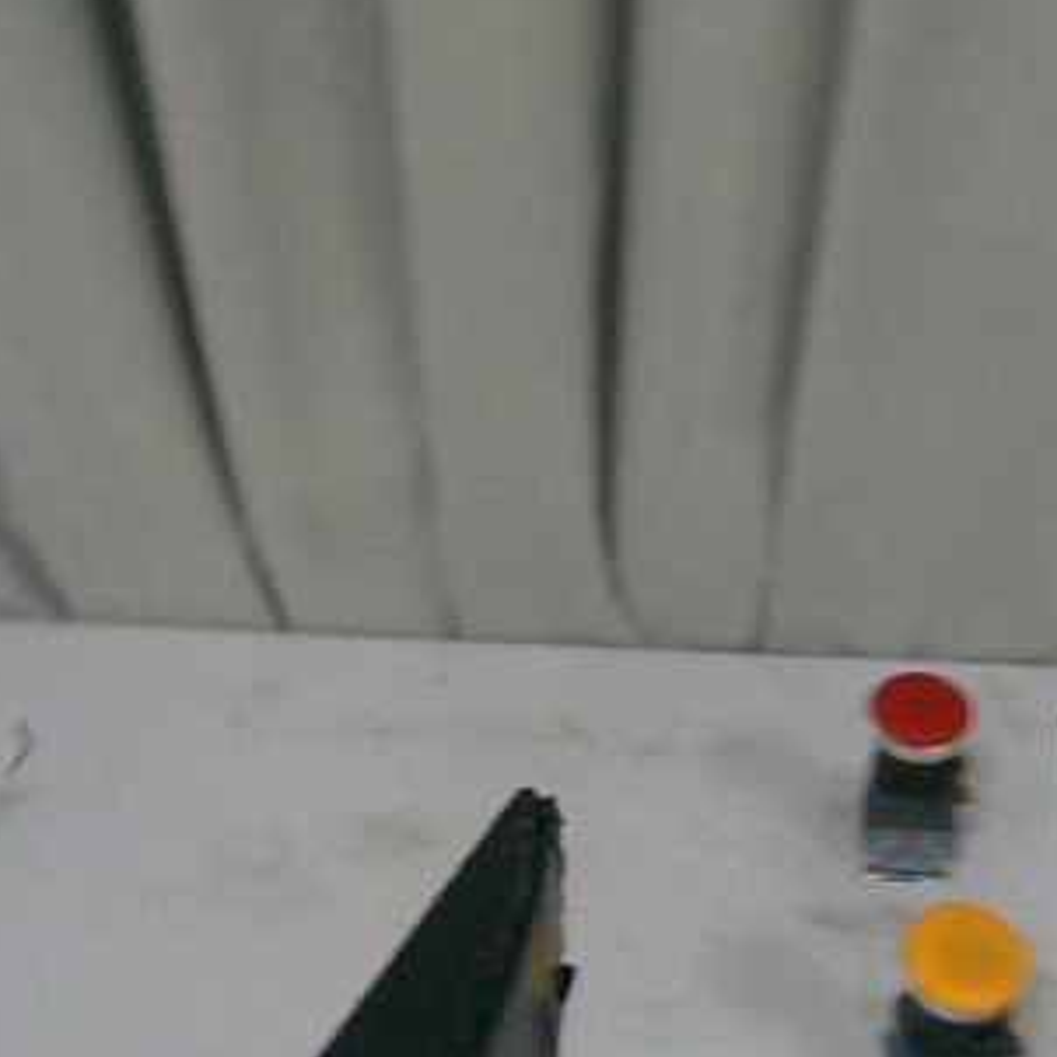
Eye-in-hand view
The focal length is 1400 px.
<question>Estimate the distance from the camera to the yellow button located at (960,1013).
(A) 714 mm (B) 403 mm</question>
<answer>B</answer>
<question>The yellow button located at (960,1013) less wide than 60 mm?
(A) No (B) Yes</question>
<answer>B</answer>
